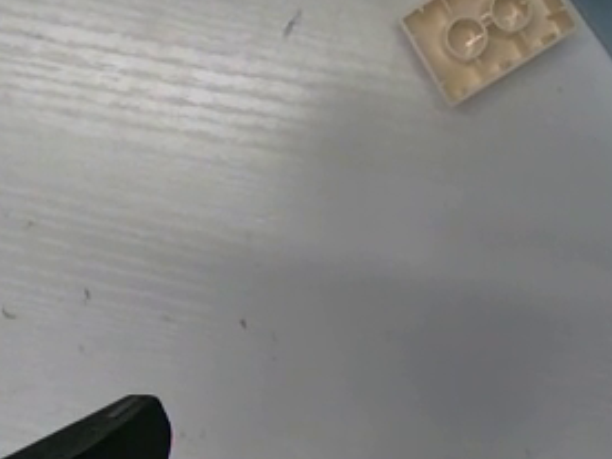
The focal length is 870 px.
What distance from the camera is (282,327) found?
0.975 feet

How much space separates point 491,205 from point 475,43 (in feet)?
0.179

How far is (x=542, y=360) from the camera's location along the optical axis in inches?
11.65

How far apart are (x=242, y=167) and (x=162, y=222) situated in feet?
0.104

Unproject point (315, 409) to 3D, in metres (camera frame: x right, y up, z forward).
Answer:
(0.004, -0.062, 0.300)

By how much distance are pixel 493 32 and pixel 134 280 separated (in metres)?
0.140

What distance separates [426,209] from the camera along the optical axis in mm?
292

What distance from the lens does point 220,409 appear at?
30.1 centimetres

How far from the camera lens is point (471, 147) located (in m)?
0.289

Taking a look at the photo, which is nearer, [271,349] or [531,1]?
[531,1]

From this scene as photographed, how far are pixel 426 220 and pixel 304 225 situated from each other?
0.133 ft

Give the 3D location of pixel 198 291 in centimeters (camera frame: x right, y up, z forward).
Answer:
(-3.5, -2.1, 29.7)

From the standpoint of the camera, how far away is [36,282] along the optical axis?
0.977ft

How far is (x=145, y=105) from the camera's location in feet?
0.955

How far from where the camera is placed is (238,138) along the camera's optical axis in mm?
291
